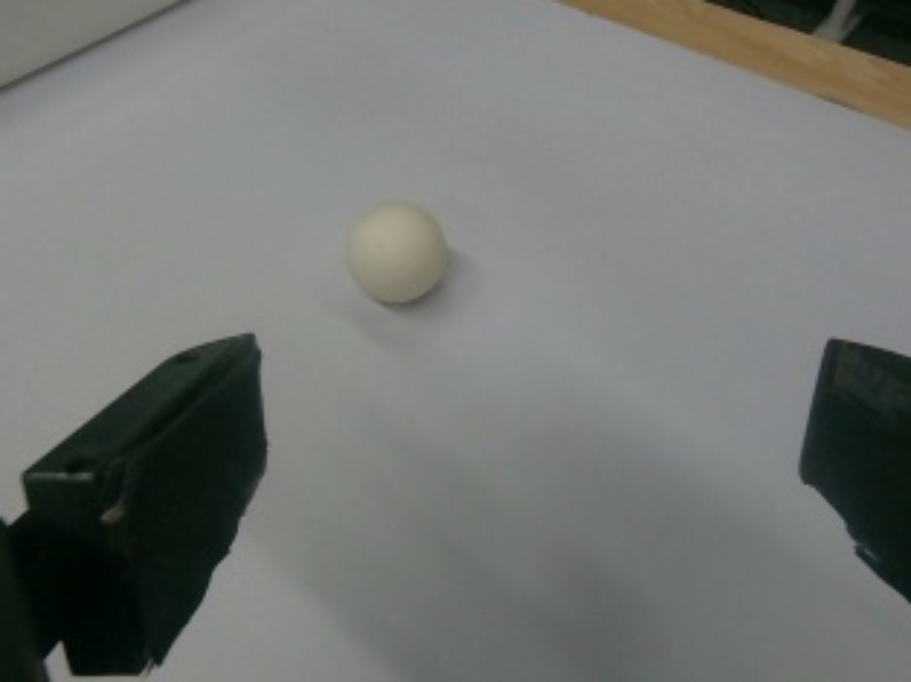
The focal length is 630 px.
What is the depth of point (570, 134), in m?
0.326
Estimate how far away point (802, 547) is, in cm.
20.3
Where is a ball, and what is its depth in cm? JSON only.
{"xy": [396, 253], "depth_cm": 23.4}
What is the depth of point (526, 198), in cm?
29.9
